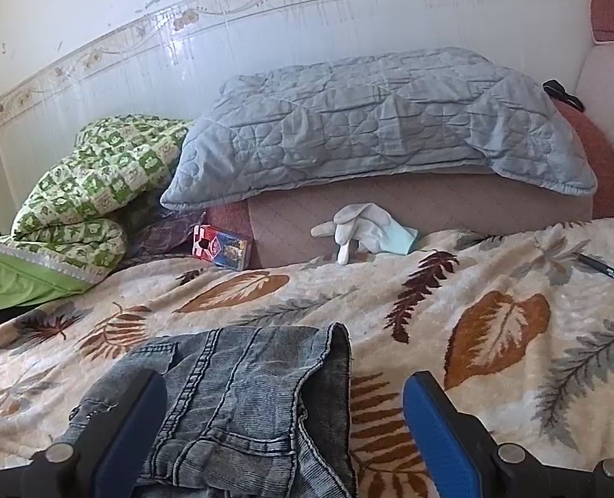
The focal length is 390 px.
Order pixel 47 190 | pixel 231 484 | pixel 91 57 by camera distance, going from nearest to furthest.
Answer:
pixel 231 484 → pixel 47 190 → pixel 91 57

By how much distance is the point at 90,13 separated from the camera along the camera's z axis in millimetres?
820

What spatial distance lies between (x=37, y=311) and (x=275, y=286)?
1.378ft

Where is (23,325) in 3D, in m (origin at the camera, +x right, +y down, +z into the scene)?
(-0.478, 0.124, 0.522)

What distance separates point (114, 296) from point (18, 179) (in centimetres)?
84.5

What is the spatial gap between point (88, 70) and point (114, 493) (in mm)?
1142

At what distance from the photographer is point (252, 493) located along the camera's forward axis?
187 mm

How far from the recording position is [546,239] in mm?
517

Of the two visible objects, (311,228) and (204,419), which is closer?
(204,419)

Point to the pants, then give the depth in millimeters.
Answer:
[249,418], 239 millimeters

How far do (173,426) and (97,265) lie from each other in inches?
18.81

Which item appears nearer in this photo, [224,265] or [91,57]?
[224,265]

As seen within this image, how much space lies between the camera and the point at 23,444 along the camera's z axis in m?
0.280

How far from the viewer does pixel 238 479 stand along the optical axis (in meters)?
0.190

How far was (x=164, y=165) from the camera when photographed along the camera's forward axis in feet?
2.232

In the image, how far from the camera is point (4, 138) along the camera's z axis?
980 millimetres

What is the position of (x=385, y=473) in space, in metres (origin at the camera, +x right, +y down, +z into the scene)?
(0.058, 0.155, 0.235)

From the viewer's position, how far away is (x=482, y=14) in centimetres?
73.8
